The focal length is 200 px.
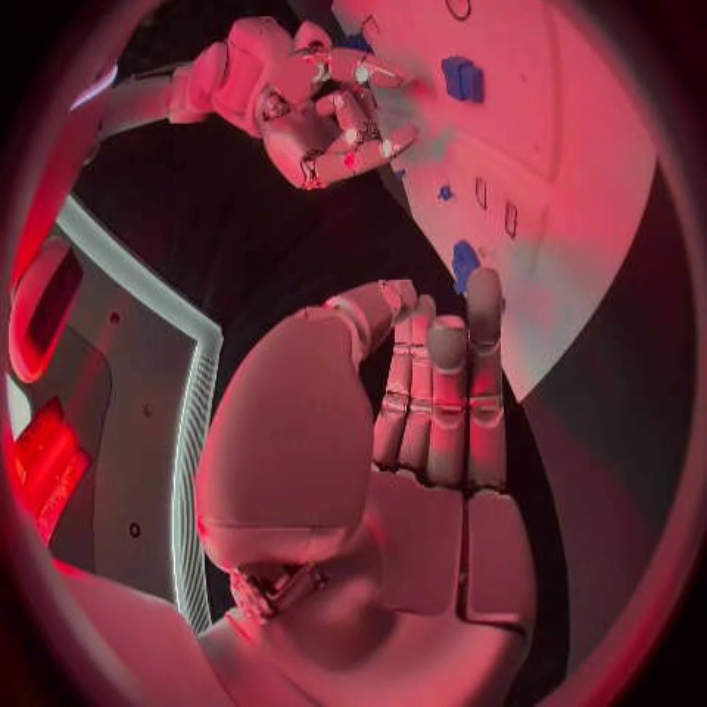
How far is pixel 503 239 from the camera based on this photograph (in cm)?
13.0

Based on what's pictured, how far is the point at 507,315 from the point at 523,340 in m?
0.03

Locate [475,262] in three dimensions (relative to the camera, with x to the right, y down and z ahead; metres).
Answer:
(0.144, -0.089, 0.205)

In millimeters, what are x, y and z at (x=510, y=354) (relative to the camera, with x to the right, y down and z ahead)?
(196, -1, 206)

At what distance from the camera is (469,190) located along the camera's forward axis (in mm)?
146

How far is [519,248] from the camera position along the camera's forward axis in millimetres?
114

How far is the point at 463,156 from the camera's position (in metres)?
0.13

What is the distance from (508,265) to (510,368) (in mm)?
129

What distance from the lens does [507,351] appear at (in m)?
0.21

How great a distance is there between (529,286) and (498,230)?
0.151 ft

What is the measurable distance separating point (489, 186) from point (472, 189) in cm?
2.9

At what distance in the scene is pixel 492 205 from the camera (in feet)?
0.40

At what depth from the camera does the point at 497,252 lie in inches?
6.04

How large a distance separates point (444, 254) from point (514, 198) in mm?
228

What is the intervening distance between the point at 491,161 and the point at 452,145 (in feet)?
0.18

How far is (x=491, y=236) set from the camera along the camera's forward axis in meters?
0.15

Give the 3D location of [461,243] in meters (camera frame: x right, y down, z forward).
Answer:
(0.136, -0.113, 0.218)

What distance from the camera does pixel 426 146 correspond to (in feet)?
0.58
